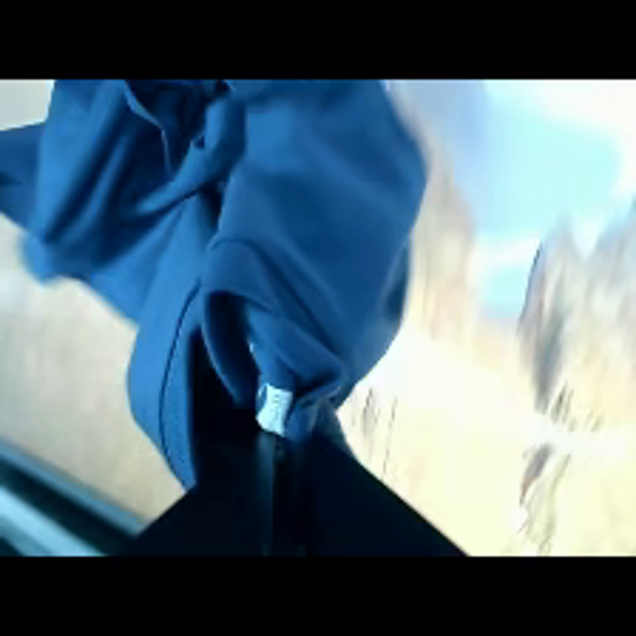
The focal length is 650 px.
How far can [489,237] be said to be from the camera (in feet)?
1.043

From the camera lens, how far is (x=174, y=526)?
108 mm

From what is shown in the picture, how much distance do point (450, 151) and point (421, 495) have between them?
0.180 meters

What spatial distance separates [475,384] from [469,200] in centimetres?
9.3

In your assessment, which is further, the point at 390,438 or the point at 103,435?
the point at 103,435

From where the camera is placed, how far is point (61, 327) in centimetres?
57.0

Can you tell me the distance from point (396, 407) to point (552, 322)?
95mm

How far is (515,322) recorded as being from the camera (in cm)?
31.4

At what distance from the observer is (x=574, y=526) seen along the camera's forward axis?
309mm

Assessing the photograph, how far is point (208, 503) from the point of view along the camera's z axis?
0.115 metres

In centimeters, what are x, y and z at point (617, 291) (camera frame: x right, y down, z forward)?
(14.7, -2.7, 28.1)

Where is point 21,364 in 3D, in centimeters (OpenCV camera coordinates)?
(-24.2, 1.1, 61.8)

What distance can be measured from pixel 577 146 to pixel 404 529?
24.7 cm

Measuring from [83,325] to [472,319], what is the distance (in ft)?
1.117

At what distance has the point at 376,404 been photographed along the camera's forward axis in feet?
1.205

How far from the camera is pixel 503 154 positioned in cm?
31.2

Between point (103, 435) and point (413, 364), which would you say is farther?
point (103, 435)

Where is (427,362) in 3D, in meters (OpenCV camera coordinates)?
(0.080, 0.005, 0.346)

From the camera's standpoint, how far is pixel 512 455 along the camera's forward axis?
0.325 m

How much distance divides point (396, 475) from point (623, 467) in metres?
0.112

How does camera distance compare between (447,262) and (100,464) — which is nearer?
(447,262)
